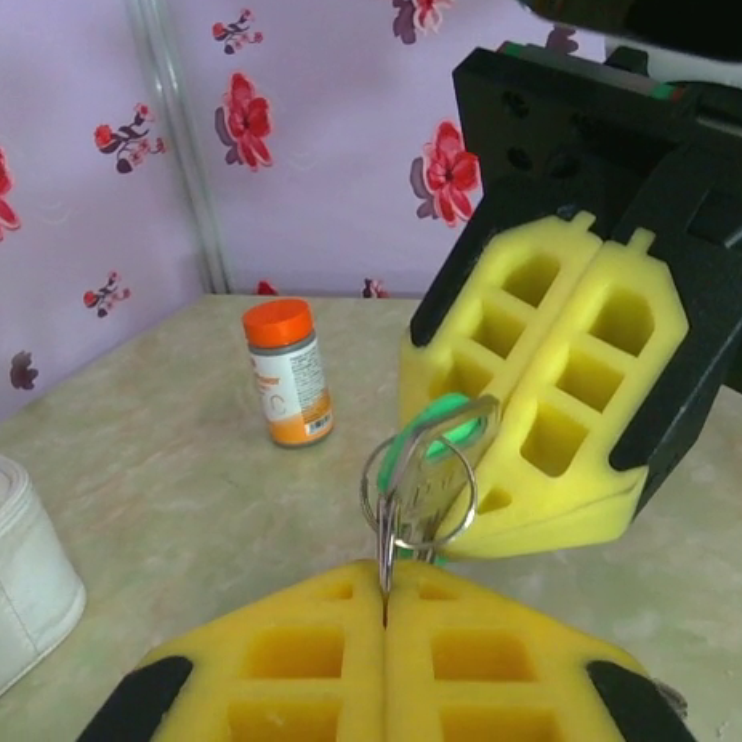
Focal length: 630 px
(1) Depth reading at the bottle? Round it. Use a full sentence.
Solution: The bottle sits 46 cm from the camera.
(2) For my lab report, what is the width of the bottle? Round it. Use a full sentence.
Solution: The bottle is approximately 5 cm in width.
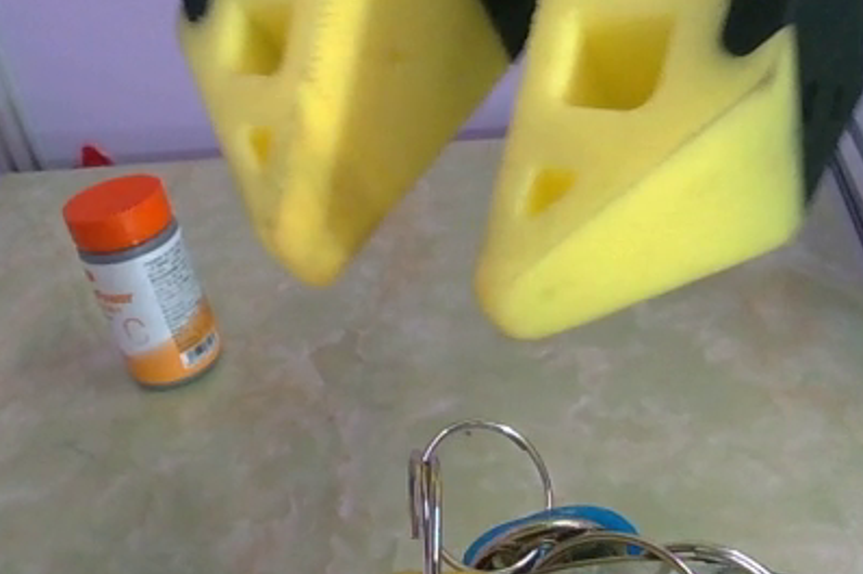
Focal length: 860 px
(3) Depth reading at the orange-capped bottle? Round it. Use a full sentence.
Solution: The orange-capped bottle sits 42 cm from the camera.
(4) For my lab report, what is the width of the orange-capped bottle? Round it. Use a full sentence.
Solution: The orange-capped bottle is approximately 5 cm in width.
